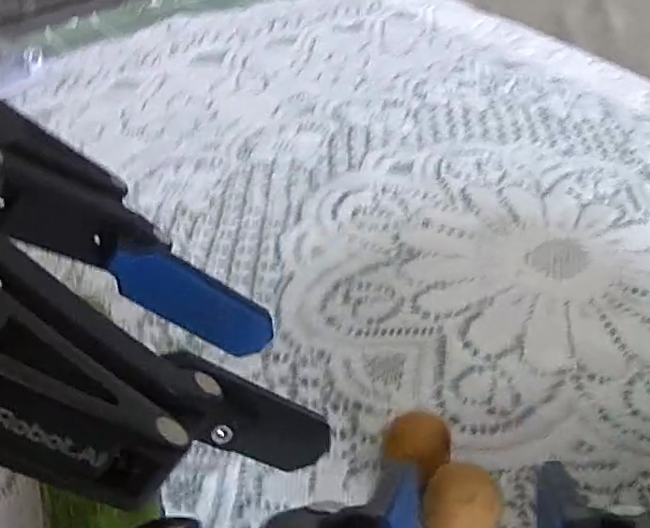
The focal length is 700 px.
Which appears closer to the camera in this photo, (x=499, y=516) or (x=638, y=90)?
(x=499, y=516)

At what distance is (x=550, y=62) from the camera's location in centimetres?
55.4

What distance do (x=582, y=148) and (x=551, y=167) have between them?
4.1 cm

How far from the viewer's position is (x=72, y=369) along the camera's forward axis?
0.122m

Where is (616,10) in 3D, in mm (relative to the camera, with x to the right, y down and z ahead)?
(306, -284, 688)

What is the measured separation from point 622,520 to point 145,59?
528 millimetres

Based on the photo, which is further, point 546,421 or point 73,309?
point 546,421

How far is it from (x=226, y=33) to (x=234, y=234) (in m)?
0.305

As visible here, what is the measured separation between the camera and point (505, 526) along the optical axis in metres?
0.214

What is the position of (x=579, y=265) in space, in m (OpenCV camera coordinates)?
(0.123, 0.000, 0.326)

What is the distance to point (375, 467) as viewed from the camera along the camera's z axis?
23.6 centimetres

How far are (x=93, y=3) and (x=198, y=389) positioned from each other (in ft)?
7.895

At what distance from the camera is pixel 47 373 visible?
121mm

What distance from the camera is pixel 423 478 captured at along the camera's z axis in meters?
0.217

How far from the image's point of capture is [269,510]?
0.223m

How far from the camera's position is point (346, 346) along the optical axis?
0.285 m

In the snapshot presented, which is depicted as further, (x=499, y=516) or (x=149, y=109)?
(x=149, y=109)

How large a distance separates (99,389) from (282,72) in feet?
1.379

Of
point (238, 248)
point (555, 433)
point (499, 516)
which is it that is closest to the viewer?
point (499, 516)

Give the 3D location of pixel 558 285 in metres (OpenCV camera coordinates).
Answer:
(0.108, 0.010, 0.313)

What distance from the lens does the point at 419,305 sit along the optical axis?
30.5 cm

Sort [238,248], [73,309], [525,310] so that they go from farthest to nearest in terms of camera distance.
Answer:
[238,248], [525,310], [73,309]

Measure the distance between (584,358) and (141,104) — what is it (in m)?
0.342
